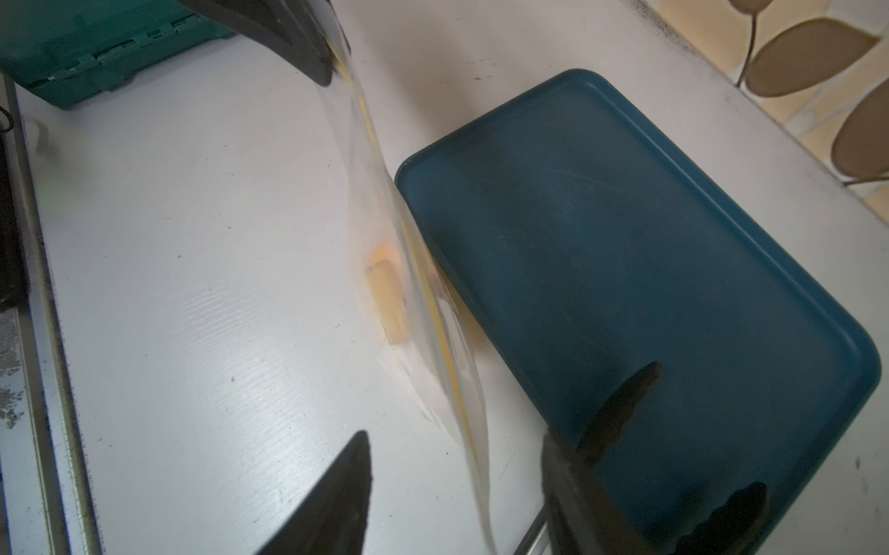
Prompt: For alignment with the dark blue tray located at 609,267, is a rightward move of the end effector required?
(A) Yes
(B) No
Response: (A)

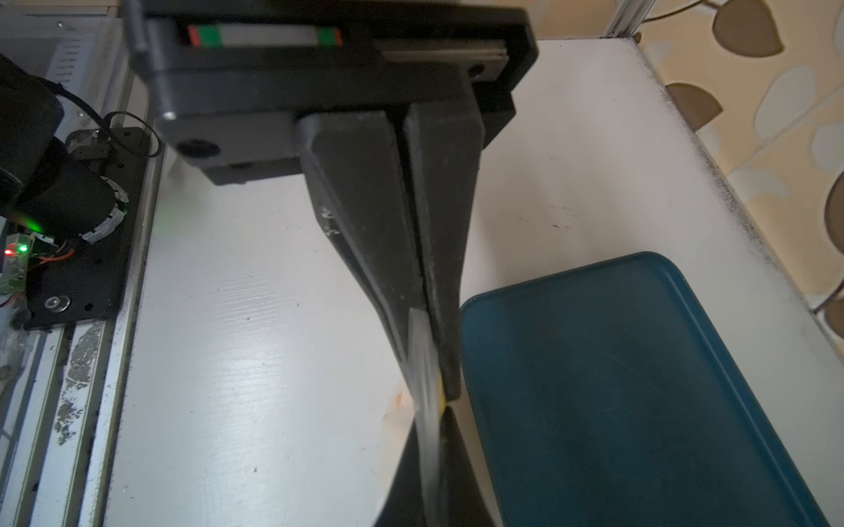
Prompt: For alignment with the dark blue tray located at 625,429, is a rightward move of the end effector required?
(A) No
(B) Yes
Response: (B)

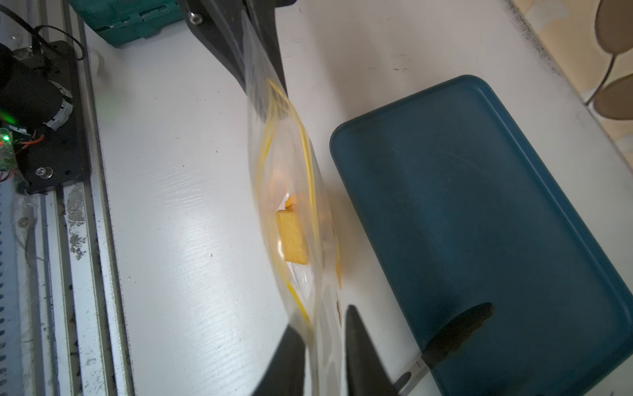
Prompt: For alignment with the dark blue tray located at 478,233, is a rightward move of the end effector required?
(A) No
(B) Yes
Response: (B)

